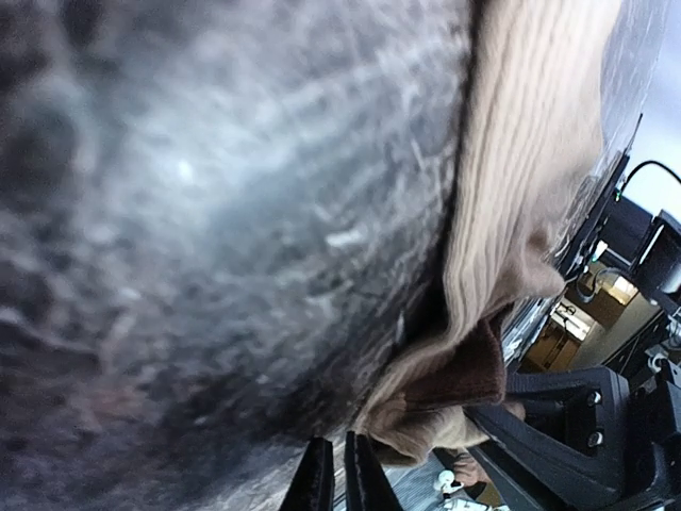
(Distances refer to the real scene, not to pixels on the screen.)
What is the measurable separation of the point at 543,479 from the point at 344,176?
13.7 cm

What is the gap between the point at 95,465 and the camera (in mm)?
38

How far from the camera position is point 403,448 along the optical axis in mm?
99

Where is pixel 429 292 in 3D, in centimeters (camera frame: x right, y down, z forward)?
(2.3, 0.8, 8.3)

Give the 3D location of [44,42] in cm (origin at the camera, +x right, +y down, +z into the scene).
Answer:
(-1.8, -1.3, 1.5)

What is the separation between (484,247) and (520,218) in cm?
1.7

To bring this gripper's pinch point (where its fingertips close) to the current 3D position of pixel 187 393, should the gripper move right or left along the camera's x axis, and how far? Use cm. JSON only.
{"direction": "left", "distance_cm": 2.2}

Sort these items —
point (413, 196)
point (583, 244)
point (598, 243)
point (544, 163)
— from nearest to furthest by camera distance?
point (413, 196) → point (544, 163) → point (583, 244) → point (598, 243)

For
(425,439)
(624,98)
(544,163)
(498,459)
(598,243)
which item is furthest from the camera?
(598,243)

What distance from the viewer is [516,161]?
0.213 ft

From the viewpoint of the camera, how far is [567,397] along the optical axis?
0.452 ft

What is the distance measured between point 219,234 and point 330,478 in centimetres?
6.8

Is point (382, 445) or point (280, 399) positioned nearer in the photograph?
point (280, 399)

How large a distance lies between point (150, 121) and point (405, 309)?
6.7cm

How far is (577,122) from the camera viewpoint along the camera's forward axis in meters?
0.079

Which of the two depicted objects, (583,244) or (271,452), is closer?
(271,452)

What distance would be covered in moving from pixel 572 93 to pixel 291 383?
0.090 metres

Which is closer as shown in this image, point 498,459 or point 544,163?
point 544,163

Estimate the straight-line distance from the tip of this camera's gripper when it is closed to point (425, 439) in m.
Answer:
0.025

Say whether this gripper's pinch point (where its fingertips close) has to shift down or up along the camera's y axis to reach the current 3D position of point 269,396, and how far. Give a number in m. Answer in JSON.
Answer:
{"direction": "up", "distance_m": 0.030}

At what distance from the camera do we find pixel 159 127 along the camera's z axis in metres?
0.024

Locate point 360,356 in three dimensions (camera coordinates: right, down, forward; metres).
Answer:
(0.006, 0.021, 0.076)

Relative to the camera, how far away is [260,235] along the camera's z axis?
3.8 cm

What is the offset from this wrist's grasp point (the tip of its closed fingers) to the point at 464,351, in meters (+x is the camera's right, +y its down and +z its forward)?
(0.037, -0.026, 0.007)

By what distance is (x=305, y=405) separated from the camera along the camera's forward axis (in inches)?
2.84

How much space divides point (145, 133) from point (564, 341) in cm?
506.5

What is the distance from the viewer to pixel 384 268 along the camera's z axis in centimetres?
6.1
